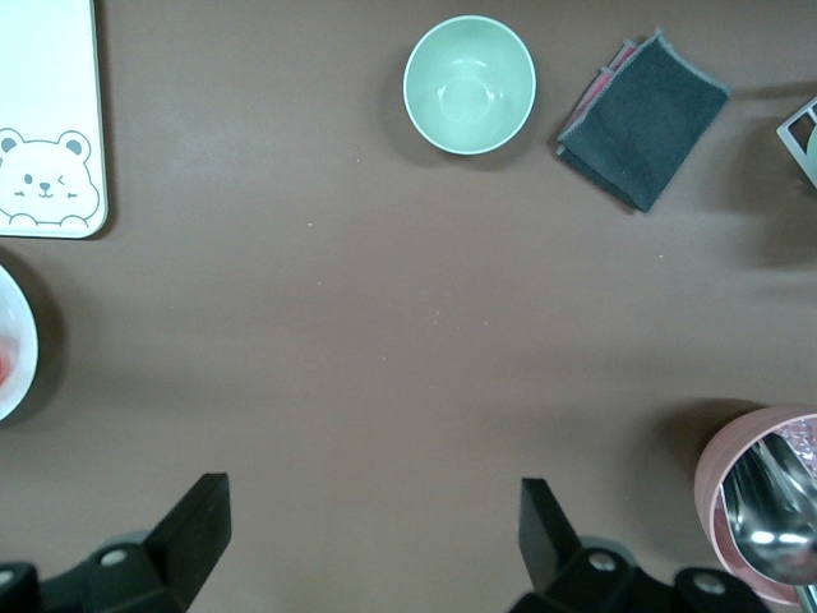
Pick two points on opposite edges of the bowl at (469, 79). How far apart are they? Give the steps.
Real size ≈ 12.1 cm
Opposite edges: (404, 84), (535, 84)
Size in the image = 535 − 404 = 131 px
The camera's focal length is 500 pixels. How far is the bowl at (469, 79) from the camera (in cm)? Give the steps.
Depth = focal length × real size / size in the image = 500 × 12.1 / 131 = 46.2 cm
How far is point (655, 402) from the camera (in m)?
0.541
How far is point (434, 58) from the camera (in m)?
0.461
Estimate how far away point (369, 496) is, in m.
0.572
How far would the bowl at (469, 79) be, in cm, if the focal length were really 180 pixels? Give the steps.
Depth = focal length × real size / size in the image = 180 × 12.1 / 131 = 16.6 cm
